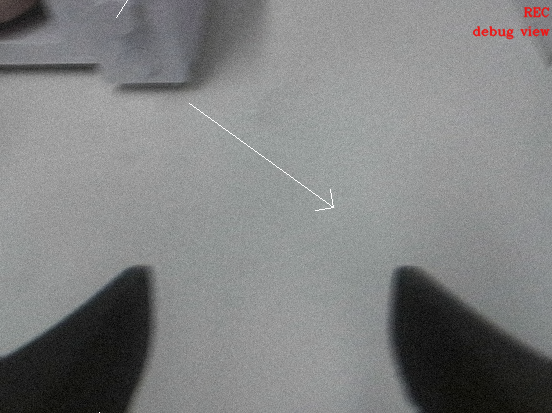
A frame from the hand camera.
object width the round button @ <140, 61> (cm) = 3.7
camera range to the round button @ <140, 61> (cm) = 49.9
